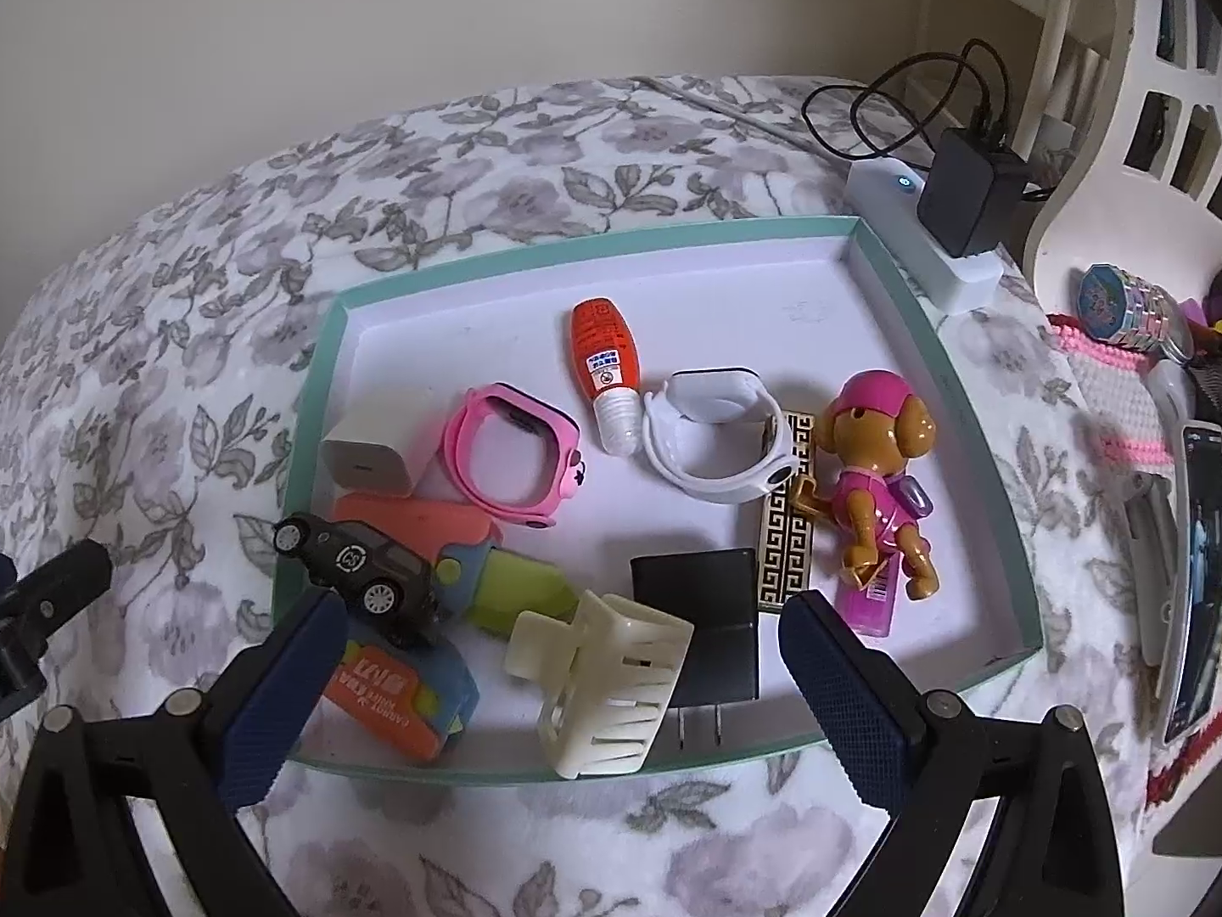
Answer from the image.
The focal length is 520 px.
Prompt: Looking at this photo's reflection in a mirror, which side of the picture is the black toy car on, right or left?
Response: right

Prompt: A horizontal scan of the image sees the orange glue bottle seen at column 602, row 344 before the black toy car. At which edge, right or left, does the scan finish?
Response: left

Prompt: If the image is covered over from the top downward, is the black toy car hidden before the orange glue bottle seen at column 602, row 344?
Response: no

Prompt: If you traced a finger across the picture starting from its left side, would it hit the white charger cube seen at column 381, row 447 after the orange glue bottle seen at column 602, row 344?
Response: no

